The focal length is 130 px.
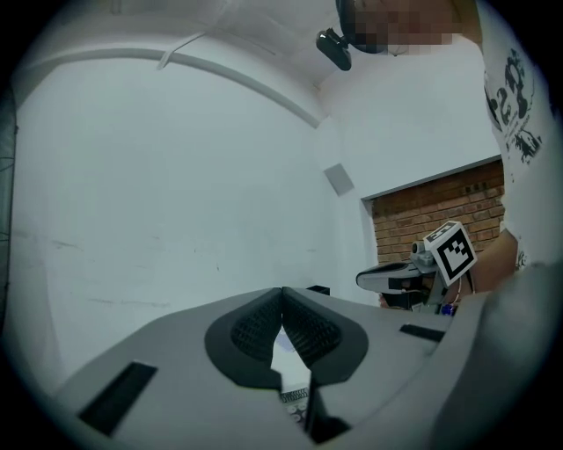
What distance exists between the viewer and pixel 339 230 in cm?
95.9

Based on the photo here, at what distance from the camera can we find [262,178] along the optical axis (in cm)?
61.4

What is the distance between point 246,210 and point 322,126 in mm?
1133

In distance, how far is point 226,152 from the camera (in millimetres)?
522

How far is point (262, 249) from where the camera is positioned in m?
0.549

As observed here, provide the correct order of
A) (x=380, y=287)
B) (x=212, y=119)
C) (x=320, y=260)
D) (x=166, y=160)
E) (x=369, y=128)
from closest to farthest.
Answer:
(x=380, y=287) → (x=166, y=160) → (x=212, y=119) → (x=320, y=260) → (x=369, y=128)

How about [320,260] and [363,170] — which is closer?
[320,260]

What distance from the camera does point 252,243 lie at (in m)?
0.526

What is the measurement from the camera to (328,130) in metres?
0.996

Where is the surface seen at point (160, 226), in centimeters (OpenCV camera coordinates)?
(-38.9, 0.6, 34.0)

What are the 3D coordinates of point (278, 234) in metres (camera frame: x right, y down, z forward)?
(-0.015, 0.046, 0.613)

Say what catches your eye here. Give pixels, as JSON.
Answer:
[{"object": "calculator", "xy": [295, 407]}]

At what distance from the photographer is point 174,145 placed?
0.389m

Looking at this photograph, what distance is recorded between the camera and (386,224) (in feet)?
2.986

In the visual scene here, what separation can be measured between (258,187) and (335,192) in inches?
28.14

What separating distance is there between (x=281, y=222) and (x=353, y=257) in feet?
2.114

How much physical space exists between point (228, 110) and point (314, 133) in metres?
0.803

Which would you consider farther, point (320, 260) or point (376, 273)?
point (320, 260)
